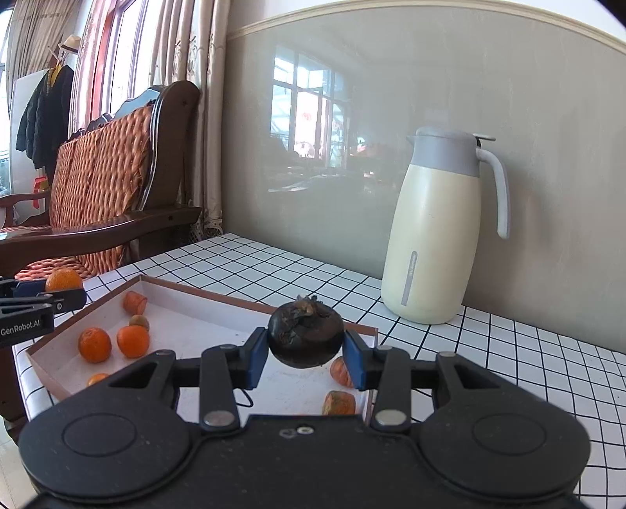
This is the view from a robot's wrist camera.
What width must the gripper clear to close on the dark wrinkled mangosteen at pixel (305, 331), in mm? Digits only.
36
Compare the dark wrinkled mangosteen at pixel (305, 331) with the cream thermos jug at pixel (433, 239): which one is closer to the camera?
dark wrinkled mangosteen
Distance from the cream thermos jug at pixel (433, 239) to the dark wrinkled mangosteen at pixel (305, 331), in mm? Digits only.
286
